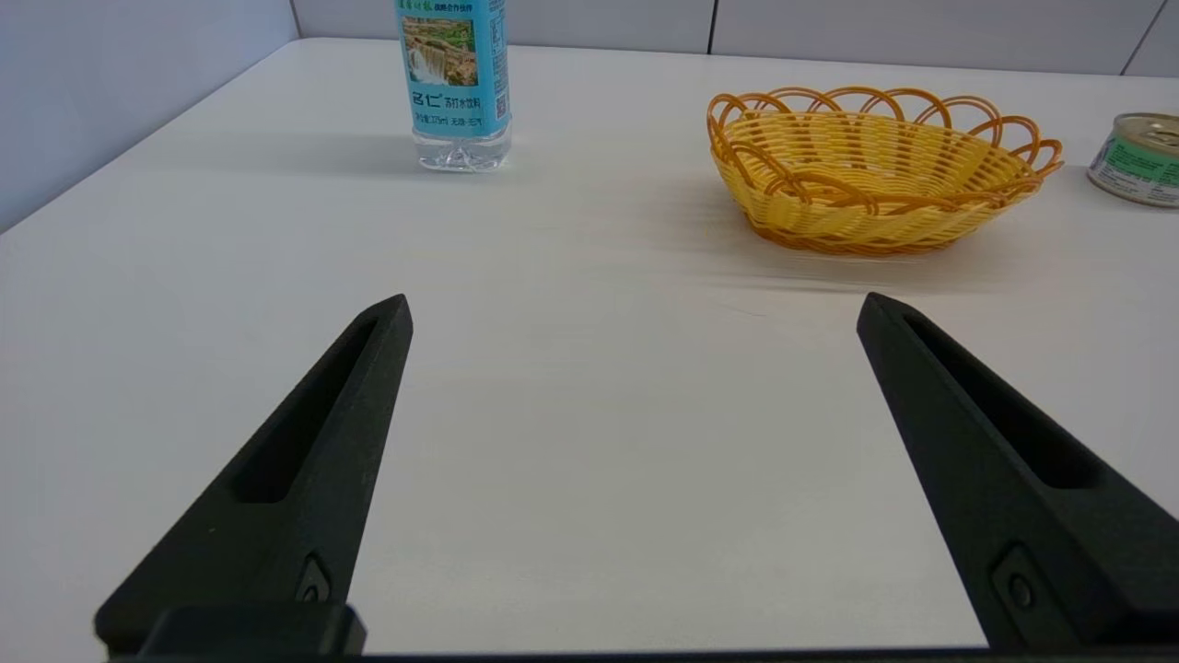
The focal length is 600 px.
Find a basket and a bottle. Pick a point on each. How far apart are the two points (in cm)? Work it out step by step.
Basket: at (829, 180), depth ≈ 29.7 cm
Bottle: at (452, 30), depth ≈ 31.9 cm
Difference in the image plane ≈ 21.3 cm
Depth difference = 31.9 - 29.7 = 2.2 cm
Distance = √(difference in the image plane² + depth difference²) = √(21.3² + 2.2²) = 21.4 cm
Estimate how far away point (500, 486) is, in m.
0.202
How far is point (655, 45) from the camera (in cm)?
58.8
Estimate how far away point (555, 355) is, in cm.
25.2
